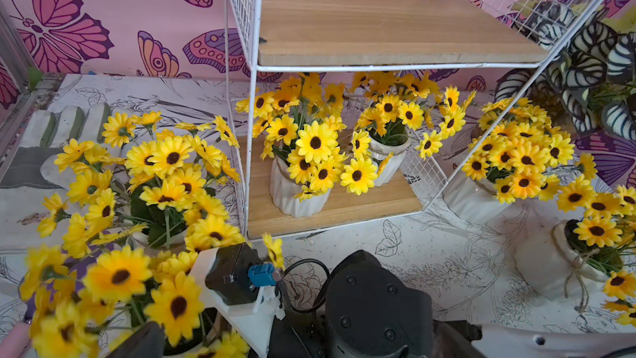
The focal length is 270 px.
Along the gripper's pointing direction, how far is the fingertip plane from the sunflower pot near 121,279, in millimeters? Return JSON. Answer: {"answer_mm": 74}
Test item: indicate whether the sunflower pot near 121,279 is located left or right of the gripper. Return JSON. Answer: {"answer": "left"}
